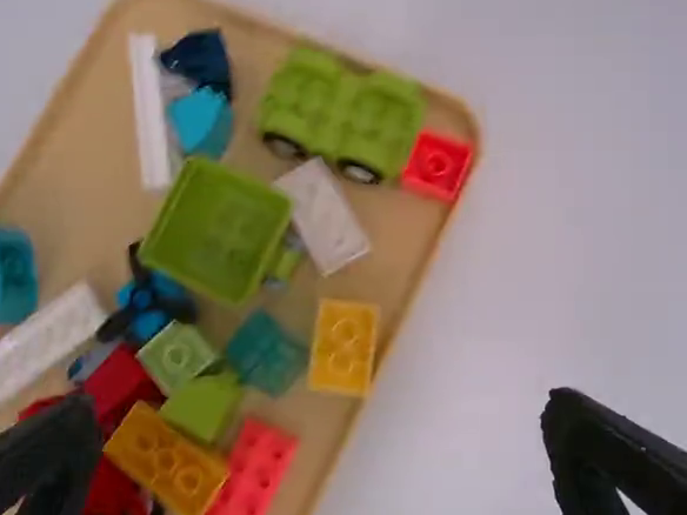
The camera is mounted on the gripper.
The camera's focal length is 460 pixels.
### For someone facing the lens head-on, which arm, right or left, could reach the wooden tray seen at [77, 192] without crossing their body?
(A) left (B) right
B

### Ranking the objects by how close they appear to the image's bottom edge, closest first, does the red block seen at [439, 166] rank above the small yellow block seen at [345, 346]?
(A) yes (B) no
B

